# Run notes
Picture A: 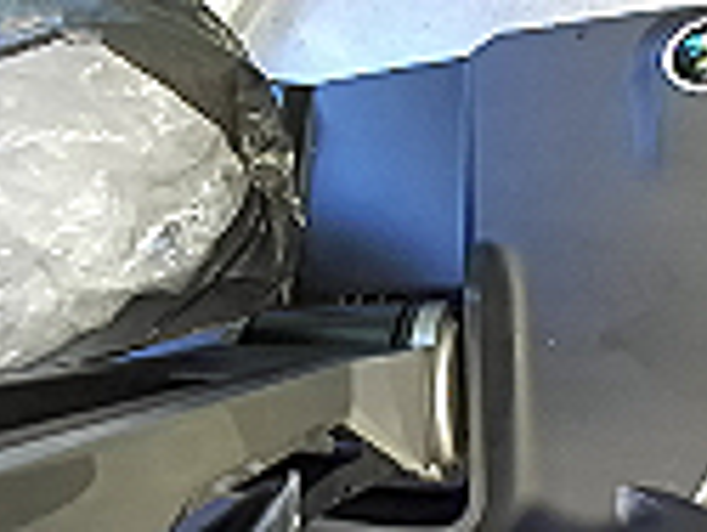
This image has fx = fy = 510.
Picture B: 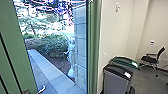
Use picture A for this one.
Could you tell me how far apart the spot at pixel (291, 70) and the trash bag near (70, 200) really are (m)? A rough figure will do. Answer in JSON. {"estimate_m": 0.71}
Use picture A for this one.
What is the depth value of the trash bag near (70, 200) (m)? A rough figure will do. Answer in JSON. {"estimate_m": 0.24}
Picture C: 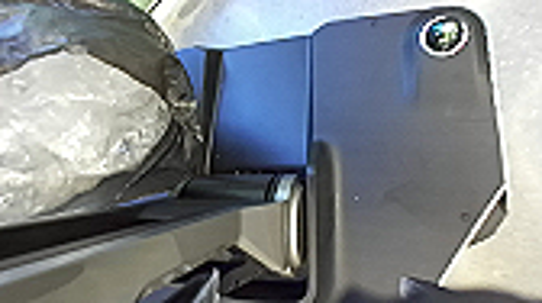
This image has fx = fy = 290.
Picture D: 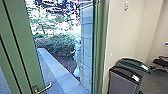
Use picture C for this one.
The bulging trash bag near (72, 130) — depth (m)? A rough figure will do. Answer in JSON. {"estimate_m": 0.26}
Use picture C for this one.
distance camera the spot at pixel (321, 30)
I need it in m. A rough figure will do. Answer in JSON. {"estimate_m": 0.44}
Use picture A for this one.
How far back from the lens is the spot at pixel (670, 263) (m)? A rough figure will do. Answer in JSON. {"estimate_m": 0.36}
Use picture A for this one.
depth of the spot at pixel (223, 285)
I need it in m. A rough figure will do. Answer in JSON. {"estimate_m": 0.33}
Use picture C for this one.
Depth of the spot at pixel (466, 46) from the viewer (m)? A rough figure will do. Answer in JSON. {"estimate_m": 0.37}
